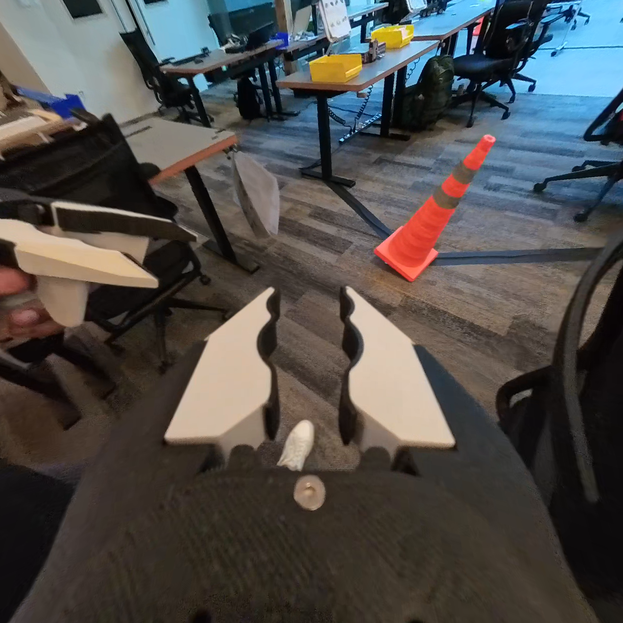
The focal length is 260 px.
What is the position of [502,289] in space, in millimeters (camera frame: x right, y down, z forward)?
(1045, -118, 1428)

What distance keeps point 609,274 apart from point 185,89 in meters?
4.673

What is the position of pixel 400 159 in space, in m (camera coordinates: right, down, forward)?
(0.850, -1.446, 2.486)

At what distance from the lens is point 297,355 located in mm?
1335

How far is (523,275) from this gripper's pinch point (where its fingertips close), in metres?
1.782

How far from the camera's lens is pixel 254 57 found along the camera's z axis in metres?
2.883

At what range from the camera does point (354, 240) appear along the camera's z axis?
1842 mm

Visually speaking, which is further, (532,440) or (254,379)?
(532,440)

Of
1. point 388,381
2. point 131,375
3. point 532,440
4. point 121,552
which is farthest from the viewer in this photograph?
point 131,375

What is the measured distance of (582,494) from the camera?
0.597 ft

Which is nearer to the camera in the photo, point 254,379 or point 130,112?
point 254,379

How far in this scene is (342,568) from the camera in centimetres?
4.1

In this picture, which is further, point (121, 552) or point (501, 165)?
point (501, 165)

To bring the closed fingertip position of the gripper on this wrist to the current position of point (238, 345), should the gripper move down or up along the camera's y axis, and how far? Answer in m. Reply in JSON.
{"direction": "down", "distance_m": 0.026}

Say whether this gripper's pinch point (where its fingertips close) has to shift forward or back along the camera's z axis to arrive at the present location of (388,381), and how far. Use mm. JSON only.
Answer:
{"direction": "back", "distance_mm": 75}

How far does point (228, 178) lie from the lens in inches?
105.51

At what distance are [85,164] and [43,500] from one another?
2.945ft

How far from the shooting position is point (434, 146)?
256.7 cm

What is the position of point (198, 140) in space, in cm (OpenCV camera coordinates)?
(-49.5, -74.9, 114.8)

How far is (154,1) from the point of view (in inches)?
164.67

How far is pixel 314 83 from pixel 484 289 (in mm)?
1778

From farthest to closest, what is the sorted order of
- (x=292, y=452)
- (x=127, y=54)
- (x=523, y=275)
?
(x=127, y=54), (x=523, y=275), (x=292, y=452)

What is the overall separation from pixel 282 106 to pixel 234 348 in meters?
4.938

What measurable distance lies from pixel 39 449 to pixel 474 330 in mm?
2114

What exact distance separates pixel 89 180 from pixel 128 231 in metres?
0.831

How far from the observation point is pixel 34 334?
191 mm

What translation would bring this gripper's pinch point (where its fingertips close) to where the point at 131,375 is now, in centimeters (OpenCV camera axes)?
(-94.0, 35.2, 121.6)
